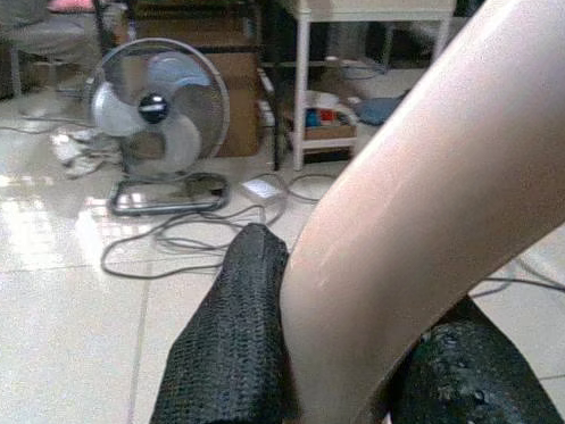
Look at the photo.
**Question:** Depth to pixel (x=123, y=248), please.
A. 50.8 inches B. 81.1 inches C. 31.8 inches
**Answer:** A.

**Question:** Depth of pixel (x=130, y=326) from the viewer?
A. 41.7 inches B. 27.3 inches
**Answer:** A.

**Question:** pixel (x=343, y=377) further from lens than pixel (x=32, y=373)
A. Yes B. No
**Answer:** B.

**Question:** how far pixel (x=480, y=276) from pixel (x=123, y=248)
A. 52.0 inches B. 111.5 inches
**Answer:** A.

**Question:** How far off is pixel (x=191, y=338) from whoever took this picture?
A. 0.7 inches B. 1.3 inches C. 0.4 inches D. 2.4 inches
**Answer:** D.

